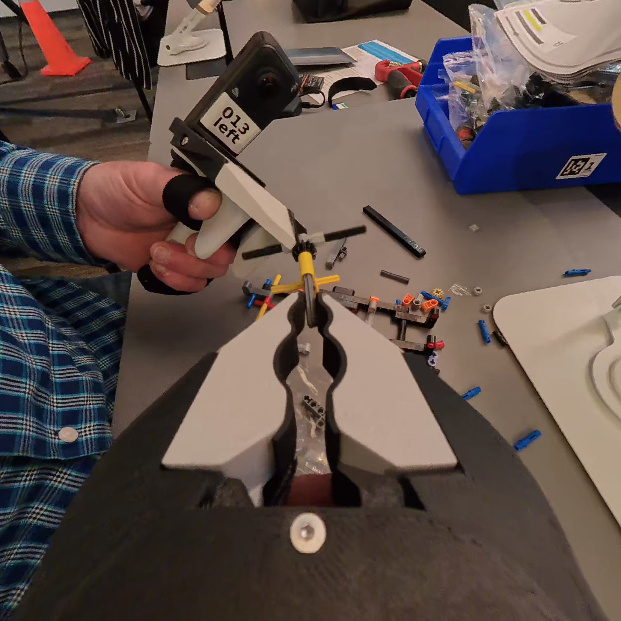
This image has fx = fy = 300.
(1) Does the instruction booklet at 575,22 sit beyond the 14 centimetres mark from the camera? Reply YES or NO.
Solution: YES.
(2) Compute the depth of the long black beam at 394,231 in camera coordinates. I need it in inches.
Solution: About 14.1 inches from the camera.
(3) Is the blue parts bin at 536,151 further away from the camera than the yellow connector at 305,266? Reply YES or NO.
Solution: YES.
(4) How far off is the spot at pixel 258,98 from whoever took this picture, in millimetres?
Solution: It's roughly 241 millimetres from the lens.
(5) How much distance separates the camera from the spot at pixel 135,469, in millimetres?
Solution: Depth: 61 millimetres.
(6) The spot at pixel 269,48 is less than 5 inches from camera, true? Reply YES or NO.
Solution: NO.
